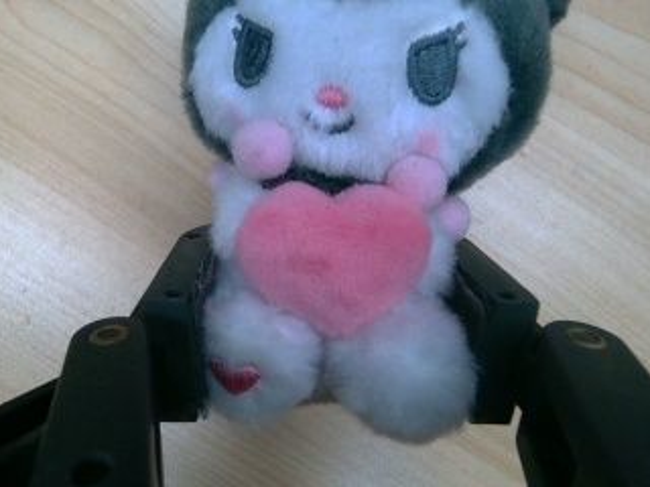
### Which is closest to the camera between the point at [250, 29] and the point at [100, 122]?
The point at [250, 29] is nearer the lens.

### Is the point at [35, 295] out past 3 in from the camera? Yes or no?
Yes

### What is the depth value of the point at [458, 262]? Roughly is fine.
That's 4 in.

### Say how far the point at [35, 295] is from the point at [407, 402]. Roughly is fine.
roughly 5 in

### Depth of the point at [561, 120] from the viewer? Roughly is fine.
Somewhere near 6 in.

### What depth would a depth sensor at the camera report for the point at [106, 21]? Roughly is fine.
6 in, roughly.

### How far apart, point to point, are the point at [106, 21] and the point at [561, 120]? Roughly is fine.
I'd say 6 in.

